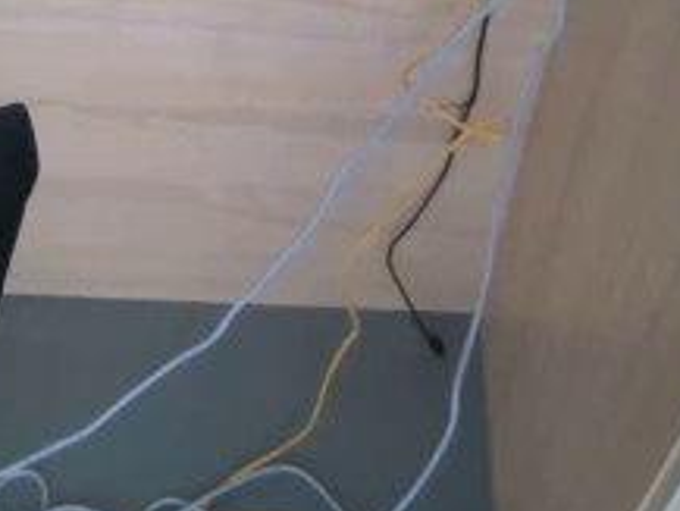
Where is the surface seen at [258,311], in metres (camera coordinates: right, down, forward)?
(-0.094, 0.067, 1.296)

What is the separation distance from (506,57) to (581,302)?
0.26 meters

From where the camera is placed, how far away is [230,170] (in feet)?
3.73

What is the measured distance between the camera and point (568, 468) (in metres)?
0.87

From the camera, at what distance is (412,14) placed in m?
0.97

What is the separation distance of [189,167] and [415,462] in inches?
15.85

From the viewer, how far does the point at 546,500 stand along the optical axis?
3.065 feet

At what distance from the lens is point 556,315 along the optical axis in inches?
36.48

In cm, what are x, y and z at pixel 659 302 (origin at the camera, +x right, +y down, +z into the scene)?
(19.8, 2.9, 66.2)

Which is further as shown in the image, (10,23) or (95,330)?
(95,330)

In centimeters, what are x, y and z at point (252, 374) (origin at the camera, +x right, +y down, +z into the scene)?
(-9.8, 13.6, 125.0)

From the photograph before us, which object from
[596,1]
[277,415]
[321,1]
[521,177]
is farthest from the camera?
[277,415]

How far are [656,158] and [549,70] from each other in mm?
305

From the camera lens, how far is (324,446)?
1201 millimetres

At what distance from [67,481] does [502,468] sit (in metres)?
0.46

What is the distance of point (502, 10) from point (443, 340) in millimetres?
461

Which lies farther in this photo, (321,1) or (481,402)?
(481,402)

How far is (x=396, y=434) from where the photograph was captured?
1211 millimetres

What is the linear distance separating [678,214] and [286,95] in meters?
0.50

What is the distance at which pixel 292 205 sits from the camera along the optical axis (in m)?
1.17

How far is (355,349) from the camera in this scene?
126.8 cm

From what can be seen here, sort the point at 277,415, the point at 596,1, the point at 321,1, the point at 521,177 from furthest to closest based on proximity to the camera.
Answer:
the point at 277,415 → the point at 521,177 → the point at 321,1 → the point at 596,1
